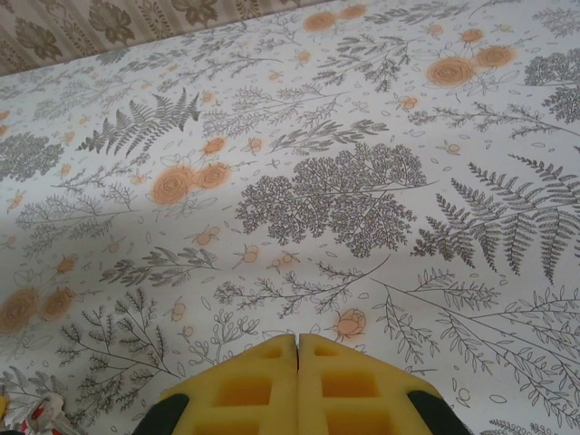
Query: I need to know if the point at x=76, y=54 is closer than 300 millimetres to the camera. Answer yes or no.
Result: no
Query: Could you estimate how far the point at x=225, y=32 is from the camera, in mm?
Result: around 471 millimetres
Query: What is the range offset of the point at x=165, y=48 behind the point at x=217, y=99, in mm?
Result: around 93 millimetres
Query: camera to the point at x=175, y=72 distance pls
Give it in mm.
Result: around 449 millimetres
